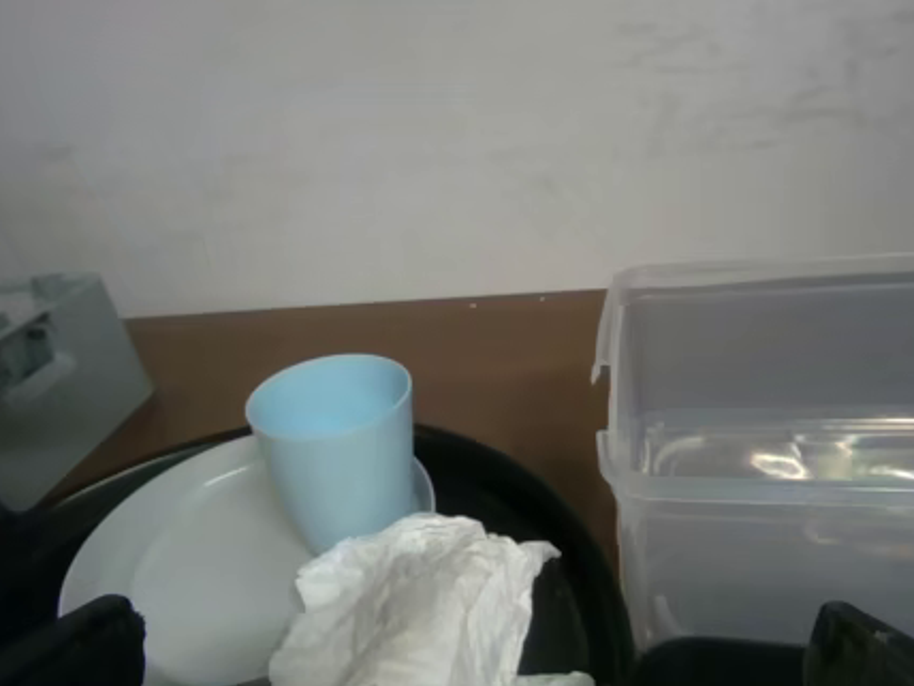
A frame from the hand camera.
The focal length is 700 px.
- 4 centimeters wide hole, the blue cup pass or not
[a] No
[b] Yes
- a
